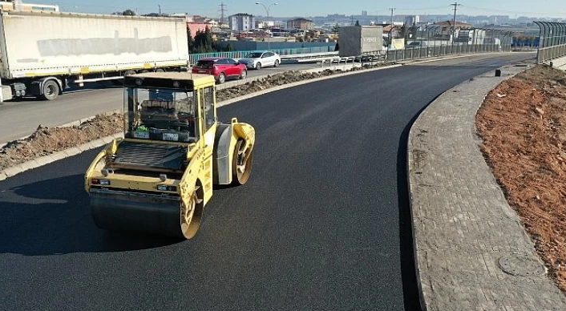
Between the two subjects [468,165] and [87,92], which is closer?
[468,165]

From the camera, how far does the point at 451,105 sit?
19563mm

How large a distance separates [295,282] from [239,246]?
1.31 metres

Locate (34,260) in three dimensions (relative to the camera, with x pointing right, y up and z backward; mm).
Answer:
(-3492, -1479, -6855)

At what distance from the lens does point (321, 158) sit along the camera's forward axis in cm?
1214

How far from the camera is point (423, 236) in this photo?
7570 mm

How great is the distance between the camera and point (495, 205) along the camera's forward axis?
8.87 m

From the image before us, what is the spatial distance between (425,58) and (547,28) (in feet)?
37.4

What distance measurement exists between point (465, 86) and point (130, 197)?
2236cm

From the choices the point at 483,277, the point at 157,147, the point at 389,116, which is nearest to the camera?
the point at 483,277

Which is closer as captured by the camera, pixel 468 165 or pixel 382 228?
pixel 382 228

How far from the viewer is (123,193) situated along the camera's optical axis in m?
6.85

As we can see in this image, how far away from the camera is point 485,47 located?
68938 mm

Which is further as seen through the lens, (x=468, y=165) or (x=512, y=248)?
(x=468, y=165)

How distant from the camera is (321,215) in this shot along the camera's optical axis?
8.60m

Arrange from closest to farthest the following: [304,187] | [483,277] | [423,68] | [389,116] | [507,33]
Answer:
[483,277] → [304,187] → [389,116] → [423,68] → [507,33]

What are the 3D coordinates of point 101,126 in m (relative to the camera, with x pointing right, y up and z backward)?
(-5.44, 0.88, -14.65)

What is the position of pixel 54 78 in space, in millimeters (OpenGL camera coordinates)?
(-10253, 3477, -21969)

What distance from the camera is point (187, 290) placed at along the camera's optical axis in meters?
6.19

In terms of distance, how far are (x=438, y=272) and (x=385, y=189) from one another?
355 centimetres

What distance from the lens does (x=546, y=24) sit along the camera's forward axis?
4678 cm

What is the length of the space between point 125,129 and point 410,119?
11510 millimetres

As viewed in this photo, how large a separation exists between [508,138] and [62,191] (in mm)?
12212
